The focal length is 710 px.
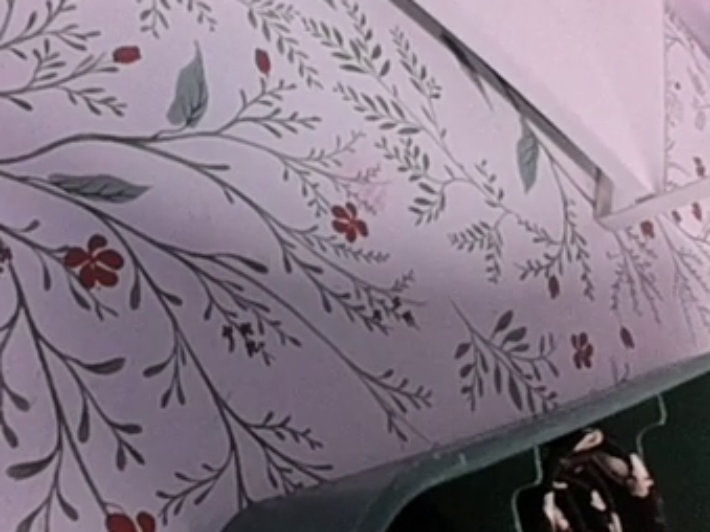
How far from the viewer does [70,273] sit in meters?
0.181

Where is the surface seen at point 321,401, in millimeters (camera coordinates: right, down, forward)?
(-10, 41, 216)

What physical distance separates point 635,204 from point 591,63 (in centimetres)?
6.8

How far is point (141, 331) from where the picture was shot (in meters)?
0.189

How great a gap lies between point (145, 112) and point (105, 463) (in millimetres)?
104

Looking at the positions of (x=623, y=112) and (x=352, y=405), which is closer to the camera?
(x=352, y=405)

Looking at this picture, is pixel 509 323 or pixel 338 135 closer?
pixel 338 135

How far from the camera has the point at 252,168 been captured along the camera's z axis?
0.225 metres

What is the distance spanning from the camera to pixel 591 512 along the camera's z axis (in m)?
0.173

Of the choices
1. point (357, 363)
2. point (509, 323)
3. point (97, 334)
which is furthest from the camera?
point (509, 323)

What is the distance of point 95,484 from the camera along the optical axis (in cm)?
16.9

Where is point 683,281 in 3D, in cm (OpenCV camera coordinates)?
(18.6, 0.9, 37.6)

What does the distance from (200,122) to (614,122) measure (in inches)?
7.41

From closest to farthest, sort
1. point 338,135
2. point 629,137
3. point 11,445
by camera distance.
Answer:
1. point 11,445
2. point 338,135
3. point 629,137

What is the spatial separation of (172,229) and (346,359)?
68 mm

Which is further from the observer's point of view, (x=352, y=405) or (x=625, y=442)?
(x=352, y=405)

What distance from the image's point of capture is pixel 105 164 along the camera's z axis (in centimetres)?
19.5

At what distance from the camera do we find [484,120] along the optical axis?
0.998 ft

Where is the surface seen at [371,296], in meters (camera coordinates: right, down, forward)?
(0.006, 0.010, 0.240)

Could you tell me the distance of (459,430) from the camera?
24.6 cm

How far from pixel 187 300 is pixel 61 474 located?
6.1 centimetres

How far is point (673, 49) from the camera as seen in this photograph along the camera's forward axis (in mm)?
471

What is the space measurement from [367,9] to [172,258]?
14.2 centimetres
